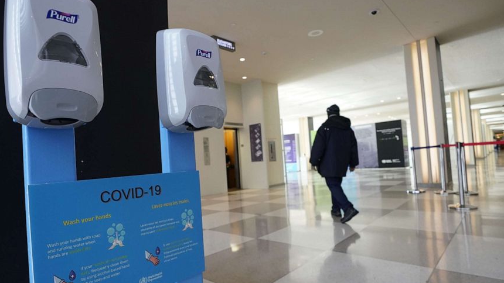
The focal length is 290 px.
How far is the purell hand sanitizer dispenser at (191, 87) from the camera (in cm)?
97.5
